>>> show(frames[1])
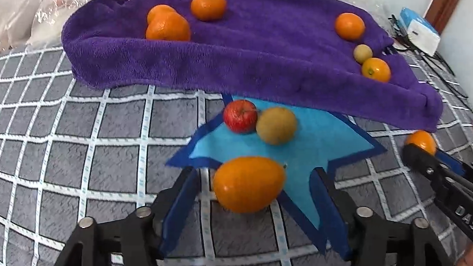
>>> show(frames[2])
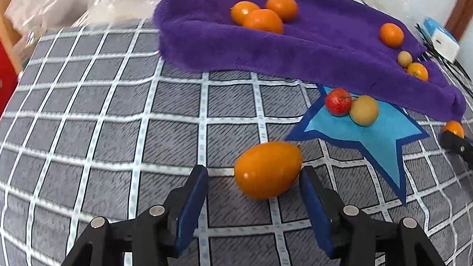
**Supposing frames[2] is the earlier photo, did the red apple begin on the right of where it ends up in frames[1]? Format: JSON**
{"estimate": "yes"}

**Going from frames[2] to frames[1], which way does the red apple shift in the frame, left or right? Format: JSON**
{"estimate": "left"}

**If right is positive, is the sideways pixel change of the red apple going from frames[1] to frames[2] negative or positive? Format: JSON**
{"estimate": "positive"}

